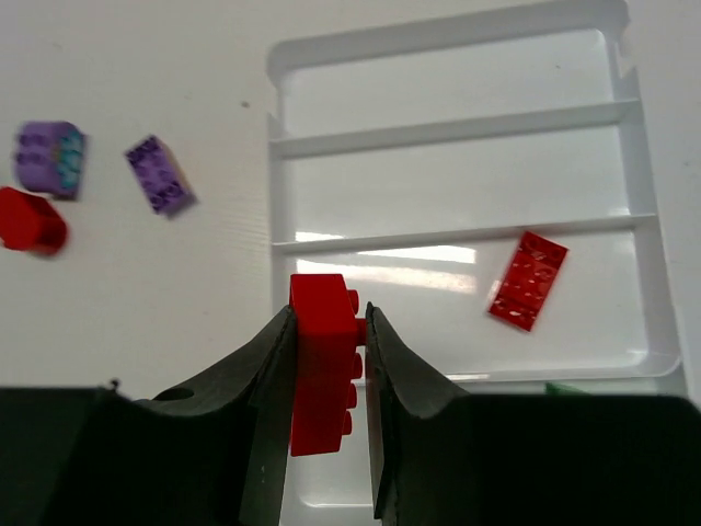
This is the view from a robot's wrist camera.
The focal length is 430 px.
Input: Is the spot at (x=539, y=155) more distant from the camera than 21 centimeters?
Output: Yes.
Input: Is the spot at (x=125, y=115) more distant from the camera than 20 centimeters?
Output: Yes.
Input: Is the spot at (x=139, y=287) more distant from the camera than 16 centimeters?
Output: Yes.
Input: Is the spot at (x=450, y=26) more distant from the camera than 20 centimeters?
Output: Yes.
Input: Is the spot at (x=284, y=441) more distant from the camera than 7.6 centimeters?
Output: Yes.
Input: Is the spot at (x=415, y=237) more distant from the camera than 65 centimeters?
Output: No.
